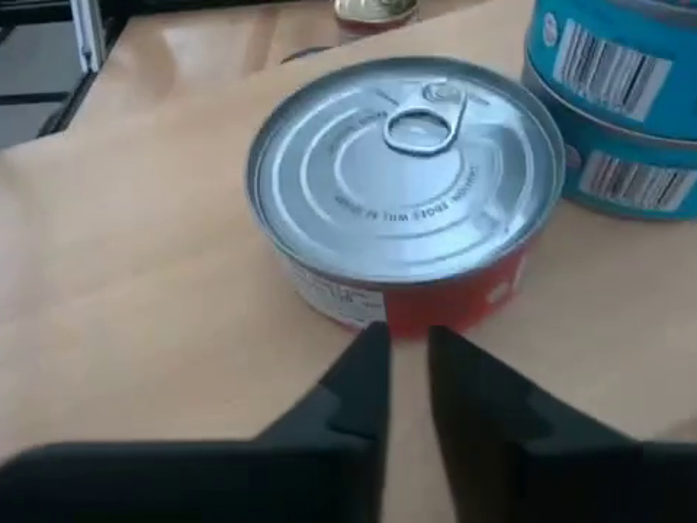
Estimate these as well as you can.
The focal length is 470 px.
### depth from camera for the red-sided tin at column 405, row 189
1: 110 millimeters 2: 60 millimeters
1

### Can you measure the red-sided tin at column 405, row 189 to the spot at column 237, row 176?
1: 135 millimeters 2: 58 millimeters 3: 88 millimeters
3

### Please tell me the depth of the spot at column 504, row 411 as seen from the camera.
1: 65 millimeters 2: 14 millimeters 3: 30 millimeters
1

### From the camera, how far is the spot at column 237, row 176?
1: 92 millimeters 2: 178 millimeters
2

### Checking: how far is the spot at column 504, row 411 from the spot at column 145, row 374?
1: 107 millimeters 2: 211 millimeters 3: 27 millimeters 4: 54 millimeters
1

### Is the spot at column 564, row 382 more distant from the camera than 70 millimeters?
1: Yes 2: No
1

